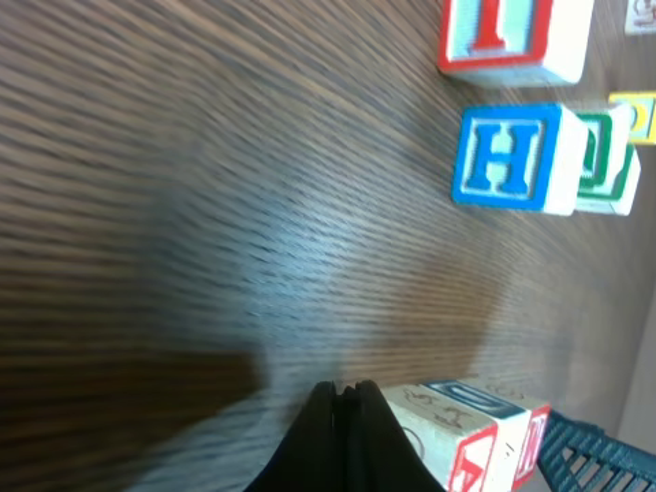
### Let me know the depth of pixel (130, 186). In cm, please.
6.9

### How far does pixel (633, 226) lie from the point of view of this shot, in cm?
42.2

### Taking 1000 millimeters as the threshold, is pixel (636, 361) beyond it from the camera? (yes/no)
no

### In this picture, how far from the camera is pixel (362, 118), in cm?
10.3

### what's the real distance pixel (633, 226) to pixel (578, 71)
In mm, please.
380

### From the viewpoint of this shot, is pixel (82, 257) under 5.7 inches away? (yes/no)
yes

